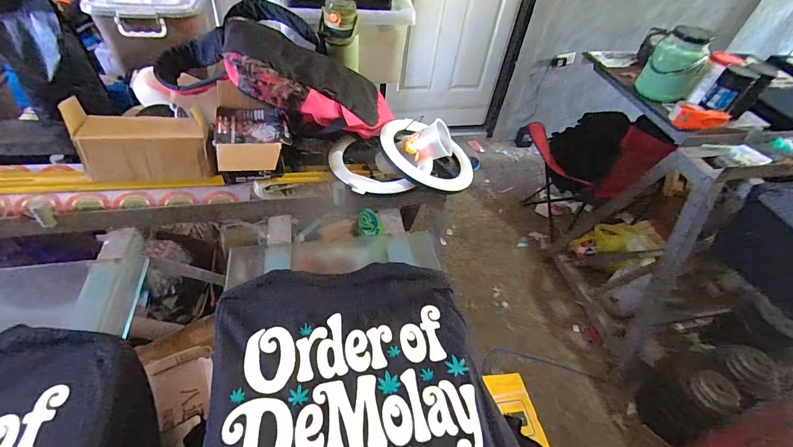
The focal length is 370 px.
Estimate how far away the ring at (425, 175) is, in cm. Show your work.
Endpoints: (381, 129), (471, 184)
Physical size ≈ 24.7 cm
Apparent size = sqrt((471 - 381)^2 + (184 - 129)^2) = 105 px
Depth = focal length * physical size / apparent size = 370 * 24.7 / 105 = 87.0 cm
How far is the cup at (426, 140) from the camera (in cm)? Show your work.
Endpoints: (403, 153), (447, 126)
Physical size ≈ 12.1 cm
Apparent size = sqrt((447 - 403)^2 + (153 - 126)^2) = 52 px
Depth = focal length * physical size / apparent size = 370 * 12.1 / 52 = 86.1 cm
